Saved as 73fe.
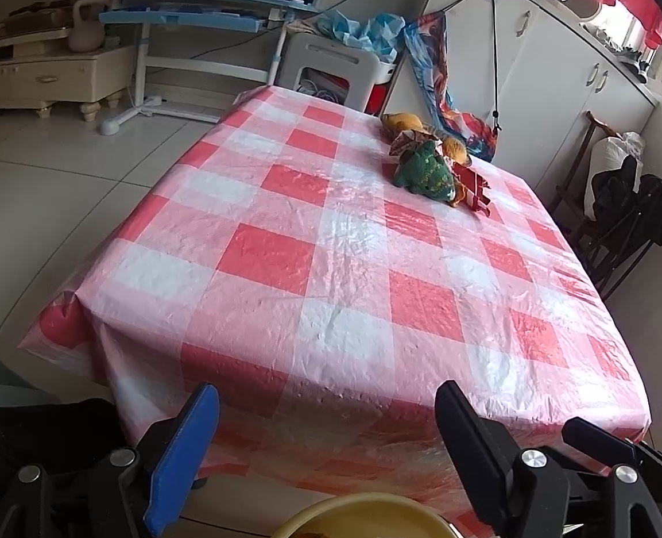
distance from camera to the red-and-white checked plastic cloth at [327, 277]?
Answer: 232 millimetres
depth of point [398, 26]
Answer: 1015 millimetres
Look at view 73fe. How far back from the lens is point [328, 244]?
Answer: 259 millimetres
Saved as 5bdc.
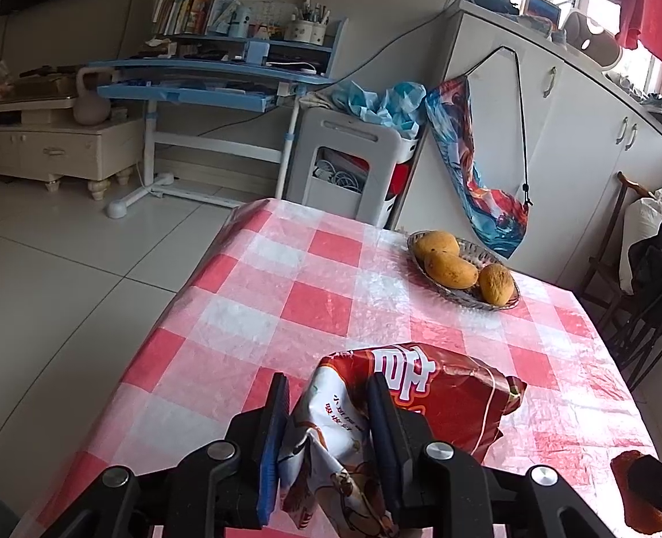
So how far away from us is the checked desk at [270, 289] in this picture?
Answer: 307 millimetres
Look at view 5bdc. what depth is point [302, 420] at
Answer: 95 millimetres
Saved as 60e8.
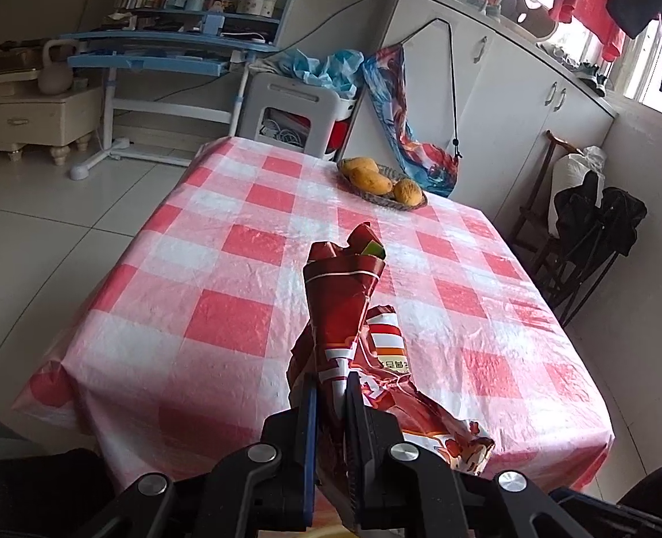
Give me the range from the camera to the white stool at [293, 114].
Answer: 1239 millimetres
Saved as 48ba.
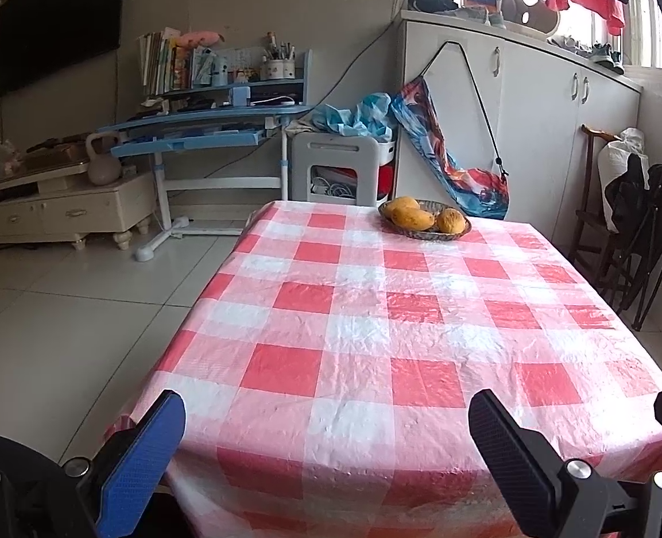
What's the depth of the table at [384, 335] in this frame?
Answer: 311 millimetres
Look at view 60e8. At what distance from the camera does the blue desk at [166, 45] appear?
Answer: 900 millimetres
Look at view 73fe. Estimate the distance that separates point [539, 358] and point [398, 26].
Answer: 1209 millimetres
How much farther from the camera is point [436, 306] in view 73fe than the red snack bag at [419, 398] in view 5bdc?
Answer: 119 millimetres
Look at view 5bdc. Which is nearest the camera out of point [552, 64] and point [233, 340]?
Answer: point [233, 340]
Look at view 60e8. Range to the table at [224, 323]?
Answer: 240 millimetres
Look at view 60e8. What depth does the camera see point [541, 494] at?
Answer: 58 millimetres
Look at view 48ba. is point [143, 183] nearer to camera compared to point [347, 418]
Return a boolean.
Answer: false
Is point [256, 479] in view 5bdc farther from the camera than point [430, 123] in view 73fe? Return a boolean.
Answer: false
